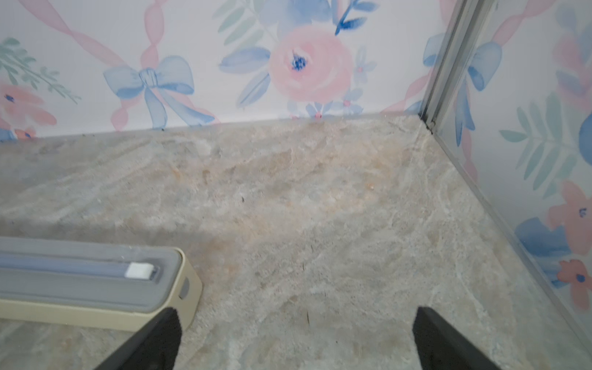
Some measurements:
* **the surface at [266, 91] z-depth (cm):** 44.7
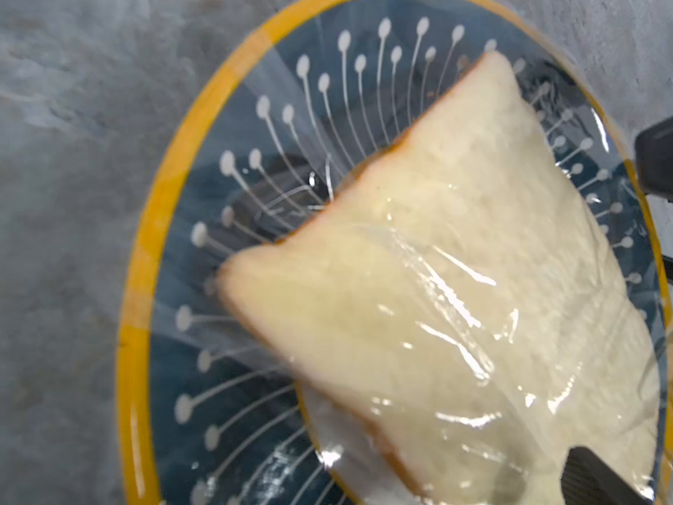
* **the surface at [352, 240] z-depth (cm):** 9.4
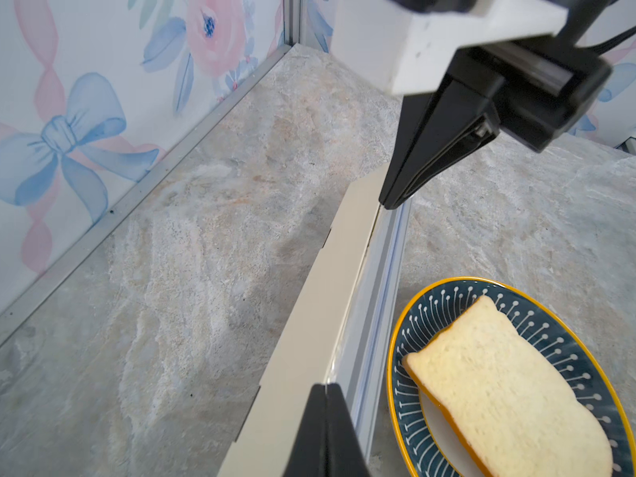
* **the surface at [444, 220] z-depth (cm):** 35.7
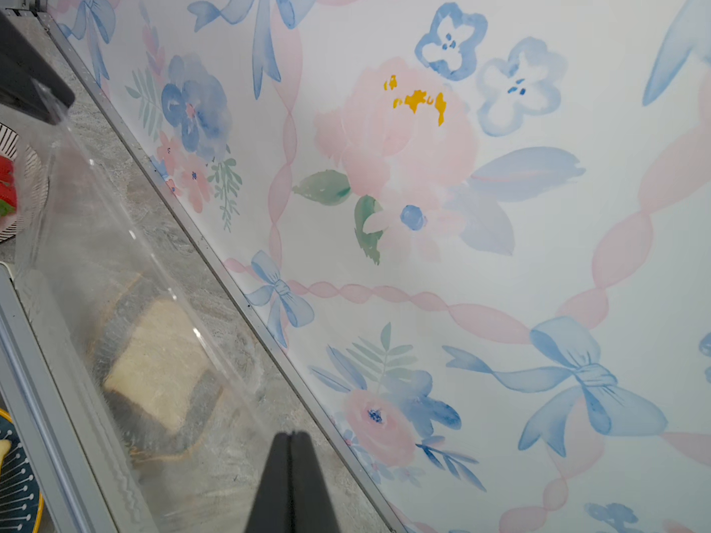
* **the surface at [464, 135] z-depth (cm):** 37.3
